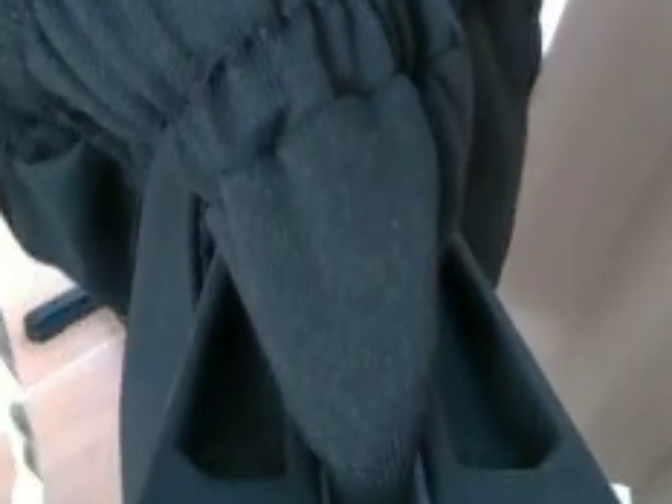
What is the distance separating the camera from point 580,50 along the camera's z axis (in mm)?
779

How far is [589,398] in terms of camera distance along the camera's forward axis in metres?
1.091

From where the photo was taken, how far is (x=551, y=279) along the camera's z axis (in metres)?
1.026

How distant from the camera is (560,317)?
1.051 m

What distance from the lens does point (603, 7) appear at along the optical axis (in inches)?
28.99

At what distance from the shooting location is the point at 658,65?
742mm

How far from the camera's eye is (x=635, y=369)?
979mm
